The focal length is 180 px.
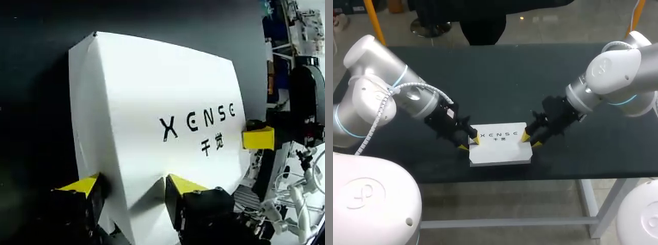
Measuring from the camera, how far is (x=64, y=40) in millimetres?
112

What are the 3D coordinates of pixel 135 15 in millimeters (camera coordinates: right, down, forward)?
(-24, -104, 154)

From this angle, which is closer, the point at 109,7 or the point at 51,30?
the point at 51,30

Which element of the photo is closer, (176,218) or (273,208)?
(176,218)

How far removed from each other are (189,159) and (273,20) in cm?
469.4

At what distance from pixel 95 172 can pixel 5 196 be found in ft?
0.258

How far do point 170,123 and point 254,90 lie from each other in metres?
0.424

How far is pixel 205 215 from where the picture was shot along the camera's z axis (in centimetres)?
6.7

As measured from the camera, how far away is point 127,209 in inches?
3.67

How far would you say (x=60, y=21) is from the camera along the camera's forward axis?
10.6 cm

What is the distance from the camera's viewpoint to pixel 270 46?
3172mm

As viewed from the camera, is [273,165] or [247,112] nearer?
[247,112]

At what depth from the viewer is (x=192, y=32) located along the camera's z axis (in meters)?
0.220

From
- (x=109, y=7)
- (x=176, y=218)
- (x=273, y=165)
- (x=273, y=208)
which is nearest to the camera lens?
(x=176, y=218)

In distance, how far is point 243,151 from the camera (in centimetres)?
21.3

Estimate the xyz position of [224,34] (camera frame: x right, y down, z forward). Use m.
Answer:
(0.119, -0.155, 0.292)

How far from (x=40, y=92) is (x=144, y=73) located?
0.075m

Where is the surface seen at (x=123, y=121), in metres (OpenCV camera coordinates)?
(-0.022, -0.001, 0.101)

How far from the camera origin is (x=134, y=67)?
0.107m

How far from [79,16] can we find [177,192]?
5.65 inches

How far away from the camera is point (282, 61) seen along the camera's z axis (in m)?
3.411

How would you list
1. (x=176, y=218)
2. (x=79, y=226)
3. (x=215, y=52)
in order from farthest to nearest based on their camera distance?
(x=215, y=52) > (x=176, y=218) > (x=79, y=226)

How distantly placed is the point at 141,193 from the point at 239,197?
6.571ft
